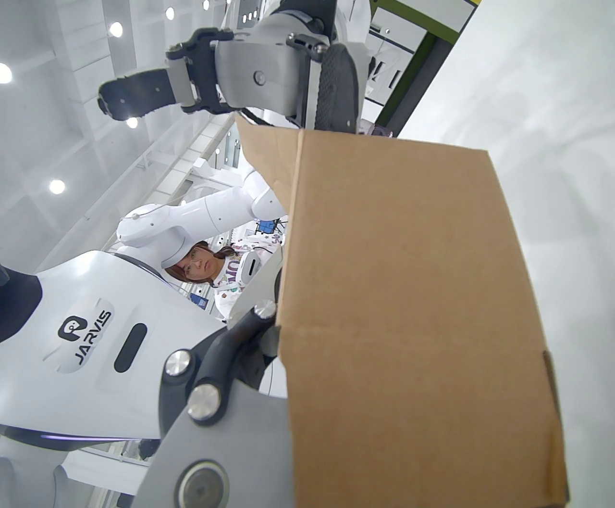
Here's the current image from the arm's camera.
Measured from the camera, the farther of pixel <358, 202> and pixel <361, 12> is pixel <361, 12>.
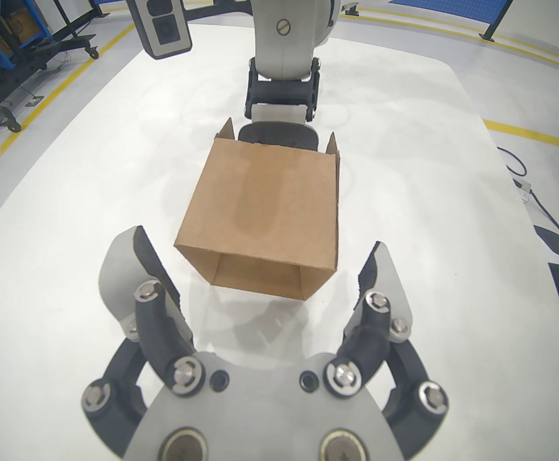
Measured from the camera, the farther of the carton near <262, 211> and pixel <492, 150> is pixel <492, 150>.
